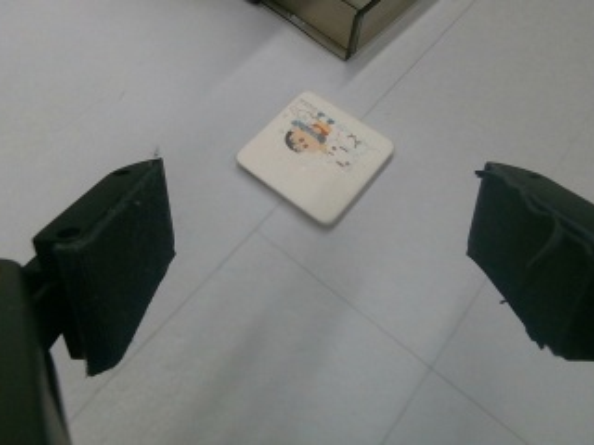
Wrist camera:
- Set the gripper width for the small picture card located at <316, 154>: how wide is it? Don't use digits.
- fifty-six millimetres
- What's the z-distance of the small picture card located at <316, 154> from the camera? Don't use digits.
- one hundred ninety-three millimetres
